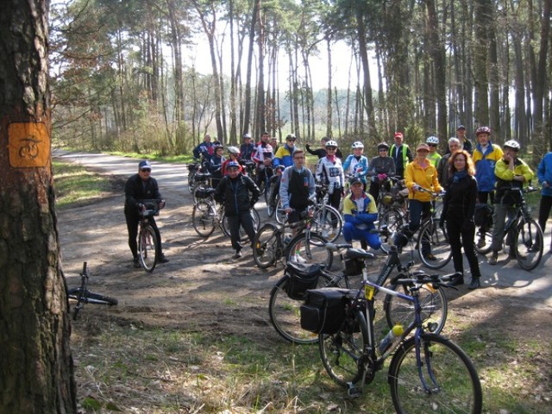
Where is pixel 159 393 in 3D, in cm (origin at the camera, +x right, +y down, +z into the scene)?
(-94, 150, 417)

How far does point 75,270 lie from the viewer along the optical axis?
30.7 feet

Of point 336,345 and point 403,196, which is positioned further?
point 403,196

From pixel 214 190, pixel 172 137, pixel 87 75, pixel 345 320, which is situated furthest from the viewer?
pixel 172 137

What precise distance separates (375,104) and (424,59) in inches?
491

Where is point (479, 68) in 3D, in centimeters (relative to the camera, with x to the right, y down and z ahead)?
(741, -505, 1892)

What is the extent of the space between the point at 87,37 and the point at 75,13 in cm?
58

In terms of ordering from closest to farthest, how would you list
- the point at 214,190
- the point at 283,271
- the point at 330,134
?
the point at 283,271 < the point at 214,190 < the point at 330,134

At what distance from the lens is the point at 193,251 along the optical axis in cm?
1084

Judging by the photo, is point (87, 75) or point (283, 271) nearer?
point (283, 271)

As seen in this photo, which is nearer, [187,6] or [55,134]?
[55,134]

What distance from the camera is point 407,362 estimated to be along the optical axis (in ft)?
13.1

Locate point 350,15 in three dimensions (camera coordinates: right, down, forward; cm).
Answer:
(349, -897, 2423)

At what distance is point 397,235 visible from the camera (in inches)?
271

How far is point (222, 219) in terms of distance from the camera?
12.1 meters

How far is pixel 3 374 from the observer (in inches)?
109

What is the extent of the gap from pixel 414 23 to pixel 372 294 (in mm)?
20463

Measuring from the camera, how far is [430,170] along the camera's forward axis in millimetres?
8961

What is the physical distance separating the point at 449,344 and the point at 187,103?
65.0m

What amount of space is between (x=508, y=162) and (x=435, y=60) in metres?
12.9

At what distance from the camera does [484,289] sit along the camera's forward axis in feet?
24.5

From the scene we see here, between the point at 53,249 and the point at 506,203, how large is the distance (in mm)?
7601

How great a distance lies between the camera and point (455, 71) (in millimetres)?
39438
